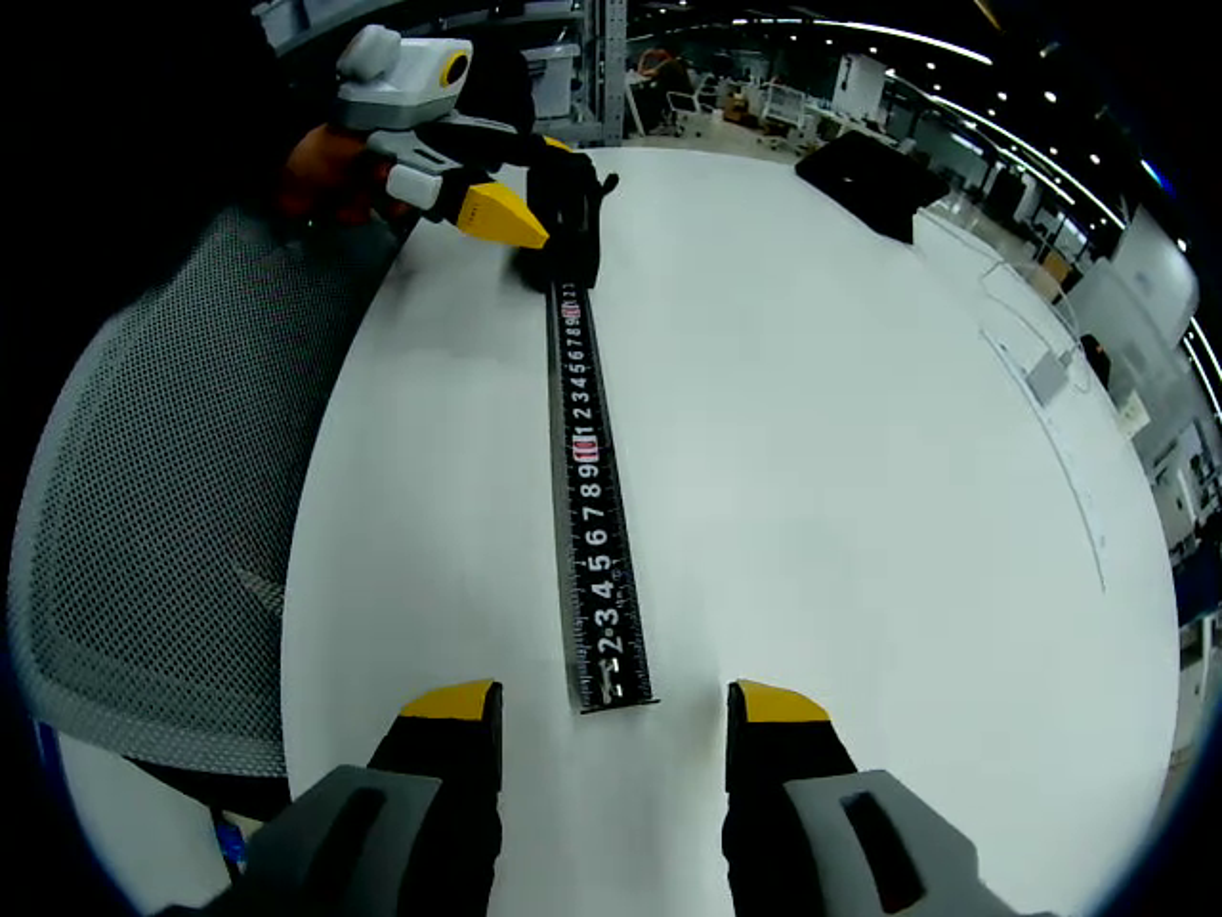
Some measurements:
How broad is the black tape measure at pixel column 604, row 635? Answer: To grasp the black tape measure at pixel column 604, row 635, the gripper must open about 2.7 cm.
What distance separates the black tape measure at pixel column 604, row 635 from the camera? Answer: In this image, the depth of the black tape measure at pixel column 604, row 635 is roughly 13.0 cm.
